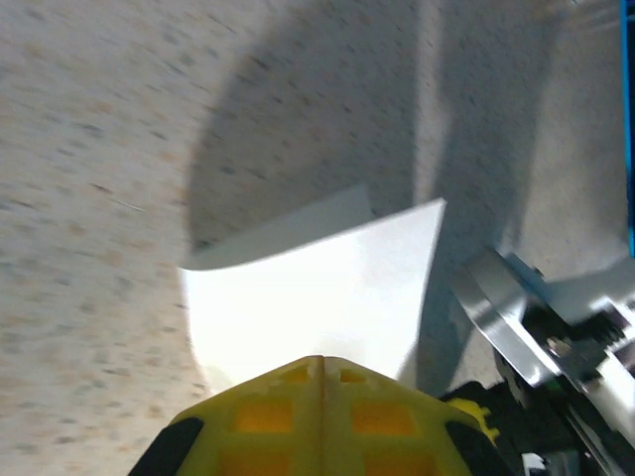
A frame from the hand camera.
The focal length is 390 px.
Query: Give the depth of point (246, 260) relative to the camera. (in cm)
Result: 13 centimetres
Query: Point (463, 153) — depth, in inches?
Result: 9 inches
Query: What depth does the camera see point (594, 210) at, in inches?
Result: 16 inches
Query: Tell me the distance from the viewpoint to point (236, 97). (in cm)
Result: 13 centimetres
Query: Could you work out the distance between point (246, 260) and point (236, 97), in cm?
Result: 6 centimetres
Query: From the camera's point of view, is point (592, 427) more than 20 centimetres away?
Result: No
